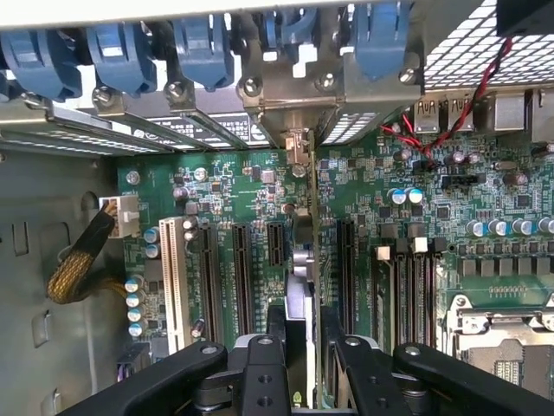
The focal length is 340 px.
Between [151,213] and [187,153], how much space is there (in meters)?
0.04

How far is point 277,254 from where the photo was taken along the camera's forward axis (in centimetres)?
20.1

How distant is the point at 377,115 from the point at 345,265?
111mm

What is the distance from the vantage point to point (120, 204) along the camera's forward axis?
18.5 cm

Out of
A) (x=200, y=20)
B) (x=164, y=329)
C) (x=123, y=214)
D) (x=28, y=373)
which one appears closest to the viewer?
(x=200, y=20)

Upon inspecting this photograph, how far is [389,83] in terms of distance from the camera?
8.9cm

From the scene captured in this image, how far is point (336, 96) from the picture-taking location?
92 millimetres

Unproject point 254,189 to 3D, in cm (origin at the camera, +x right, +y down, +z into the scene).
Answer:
(-1.4, -1.3, 20.1)

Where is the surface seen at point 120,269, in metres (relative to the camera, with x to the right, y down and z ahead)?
(-0.096, 0.035, 0.208)

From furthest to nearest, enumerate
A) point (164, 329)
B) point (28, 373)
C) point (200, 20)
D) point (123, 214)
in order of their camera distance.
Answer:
point (164, 329) → point (123, 214) → point (28, 373) → point (200, 20)

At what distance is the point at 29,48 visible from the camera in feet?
0.26

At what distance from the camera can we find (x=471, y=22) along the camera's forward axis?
0.09 meters

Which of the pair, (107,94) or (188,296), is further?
(188,296)

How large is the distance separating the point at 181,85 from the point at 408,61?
60mm

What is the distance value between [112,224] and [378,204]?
143 millimetres

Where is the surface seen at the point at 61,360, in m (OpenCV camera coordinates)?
(-0.104, 0.072, 0.163)

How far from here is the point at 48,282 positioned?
0.515ft

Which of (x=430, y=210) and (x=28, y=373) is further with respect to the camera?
(x=430, y=210)

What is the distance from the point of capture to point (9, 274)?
0.14m

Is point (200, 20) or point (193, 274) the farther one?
point (193, 274)

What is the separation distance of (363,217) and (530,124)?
93 mm

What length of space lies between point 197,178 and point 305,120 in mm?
100

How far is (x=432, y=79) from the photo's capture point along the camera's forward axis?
5.68 inches
